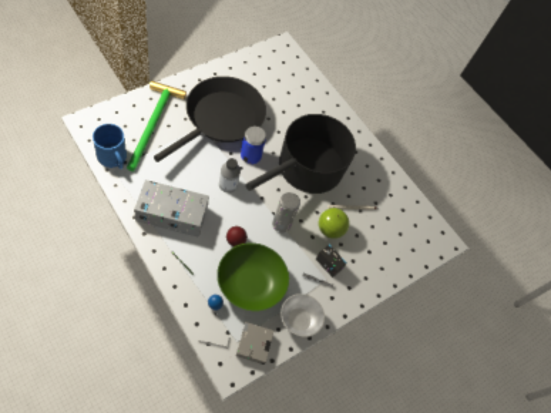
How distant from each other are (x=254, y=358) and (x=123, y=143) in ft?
2.176

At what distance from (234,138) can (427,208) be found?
0.598 meters

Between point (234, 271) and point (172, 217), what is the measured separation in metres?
0.211

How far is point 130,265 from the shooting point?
2159 mm

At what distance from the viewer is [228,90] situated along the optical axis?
169.8 cm

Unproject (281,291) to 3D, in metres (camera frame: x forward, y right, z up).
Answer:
(1.380, 0.013, -0.214)

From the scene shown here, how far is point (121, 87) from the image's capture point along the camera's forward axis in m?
2.586

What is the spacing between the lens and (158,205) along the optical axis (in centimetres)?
140.0

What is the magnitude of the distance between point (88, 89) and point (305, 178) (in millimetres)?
1494

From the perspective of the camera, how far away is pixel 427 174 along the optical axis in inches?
103.64

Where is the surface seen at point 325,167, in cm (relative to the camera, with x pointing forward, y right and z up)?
(162.6, 14.4, 11.5)

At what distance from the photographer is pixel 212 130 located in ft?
5.319

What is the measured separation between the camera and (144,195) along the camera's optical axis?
140.7 cm

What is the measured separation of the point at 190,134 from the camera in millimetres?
1543

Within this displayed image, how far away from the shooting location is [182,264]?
1.397 metres

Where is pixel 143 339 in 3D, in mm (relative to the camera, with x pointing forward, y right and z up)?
(2025, -502, -504)
